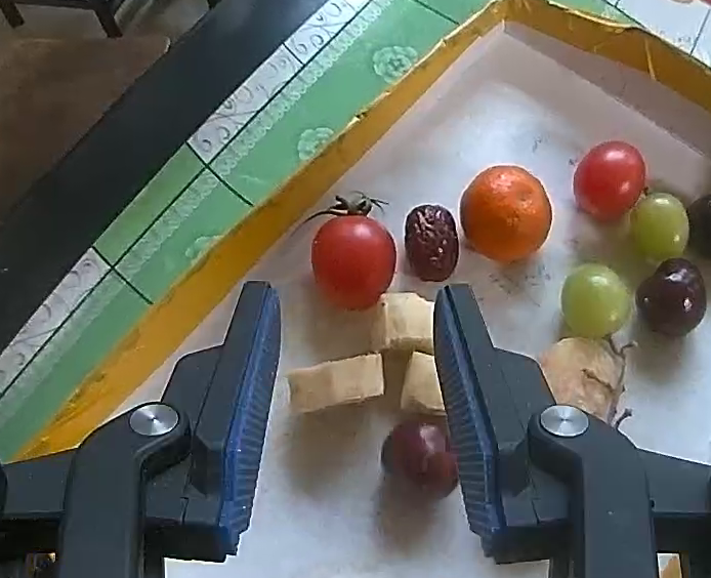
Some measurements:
<question>Please report the distance between the lens and the point at (65, 248).</question>
<answer>Approximately 10.4 in.</answer>
<question>The point at (637, 87) and the point at (14, 194): which one is nearer to the camera?</question>
<answer>The point at (637, 87).</answer>
<question>In the actual world, the point at (65, 248) is how far from the point at (187, 128)?</question>
<answer>Approximately 3.2 in.</answer>
<question>Is the point at (227, 373) nearer to the point the photo was taken from than the point at (124, 374)? True or false?</question>
<answer>True.</answer>
<question>Not the pixel distance, the real one: how far is the point at (637, 87) from the point at (655, 202)?</question>
<answer>Approximately 2.5 in.</answer>
<question>How much is the distance from the point at (124, 374) to the point at (227, 373)?</question>
<answer>Approximately 5.2 in.</answer>
